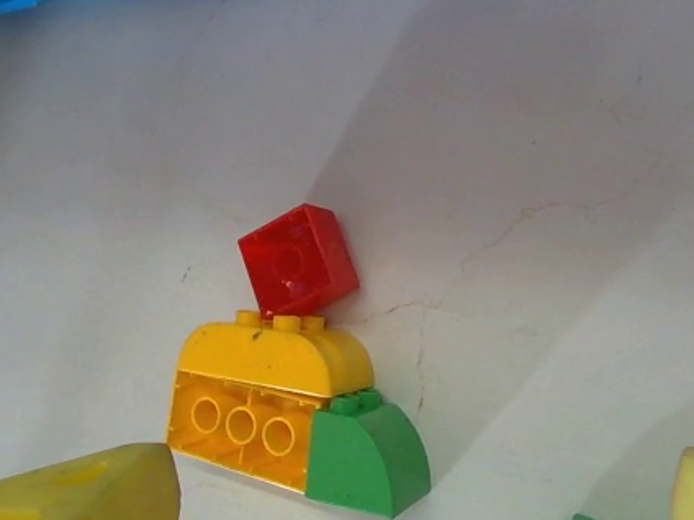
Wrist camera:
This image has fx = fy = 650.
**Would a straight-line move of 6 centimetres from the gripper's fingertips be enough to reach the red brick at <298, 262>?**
No.

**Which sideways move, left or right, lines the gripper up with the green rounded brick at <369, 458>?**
Left.

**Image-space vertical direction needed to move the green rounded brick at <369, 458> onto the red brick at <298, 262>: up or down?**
Up.

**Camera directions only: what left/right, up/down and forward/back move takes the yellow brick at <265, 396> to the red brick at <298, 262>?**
Right 1.2 centimetres / up 4.7 centimetres / back 0.1 centimetres.

